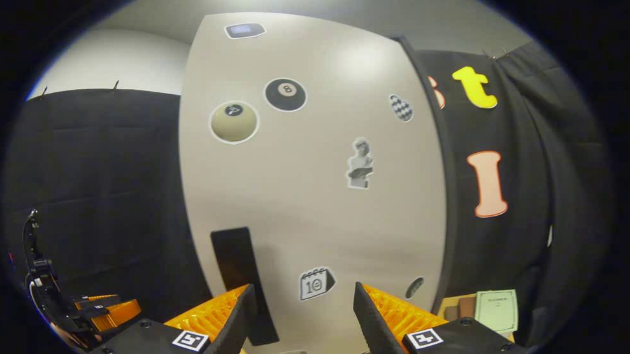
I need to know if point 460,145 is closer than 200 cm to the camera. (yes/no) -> Yes.
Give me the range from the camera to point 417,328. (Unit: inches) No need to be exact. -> About 3 in.
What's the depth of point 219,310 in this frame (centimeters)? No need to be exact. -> About 9 cm.
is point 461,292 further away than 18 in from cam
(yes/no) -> Yes.
